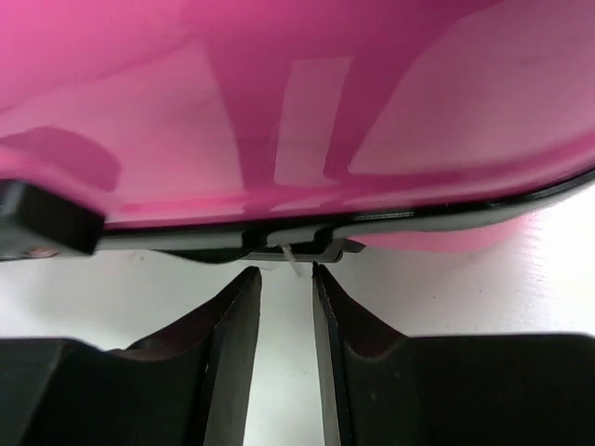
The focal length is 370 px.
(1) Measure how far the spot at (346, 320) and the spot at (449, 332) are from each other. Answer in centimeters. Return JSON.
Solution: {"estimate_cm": 13.9}
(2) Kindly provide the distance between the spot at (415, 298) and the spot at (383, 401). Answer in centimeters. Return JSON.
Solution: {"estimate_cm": 18.6}
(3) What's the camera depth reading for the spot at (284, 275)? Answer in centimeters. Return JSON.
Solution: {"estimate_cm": 25.5}
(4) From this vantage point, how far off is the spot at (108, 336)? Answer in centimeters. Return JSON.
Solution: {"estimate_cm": 30.7}
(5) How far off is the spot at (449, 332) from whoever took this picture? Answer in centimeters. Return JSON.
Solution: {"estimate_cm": 20.3}
